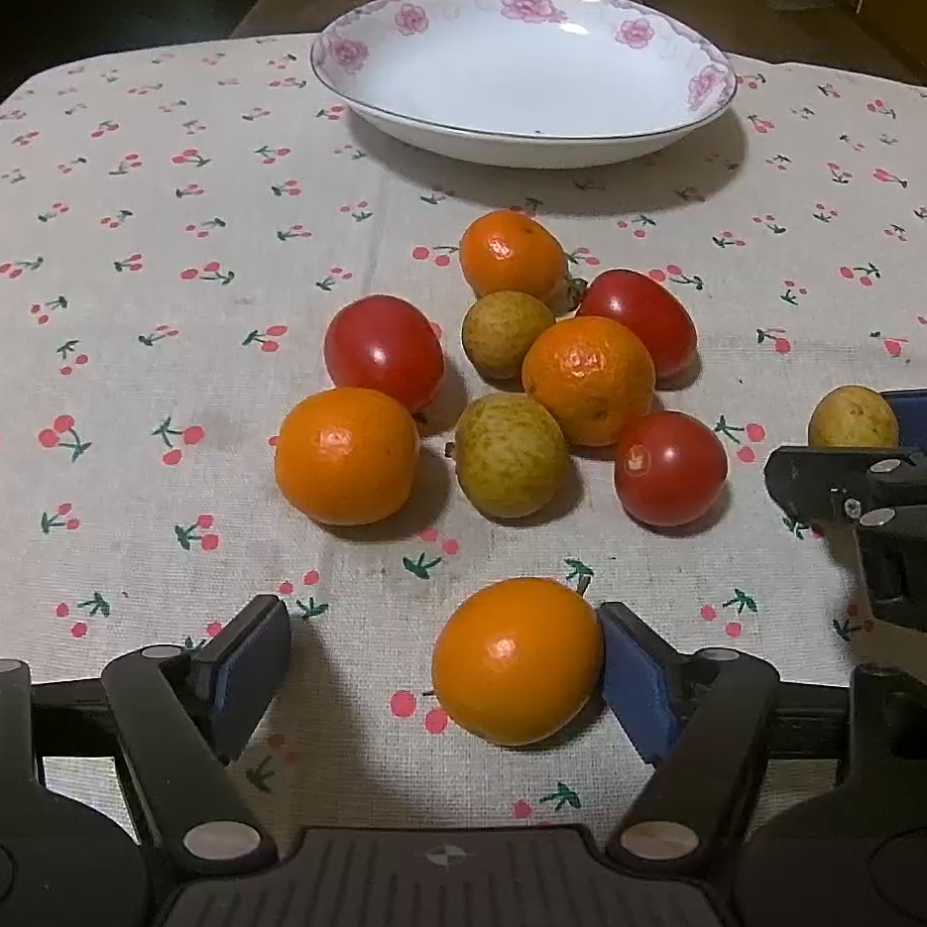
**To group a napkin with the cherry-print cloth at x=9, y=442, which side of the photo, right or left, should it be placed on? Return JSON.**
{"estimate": "left"}

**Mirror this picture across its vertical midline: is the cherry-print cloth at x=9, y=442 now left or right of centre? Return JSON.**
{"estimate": "right"}

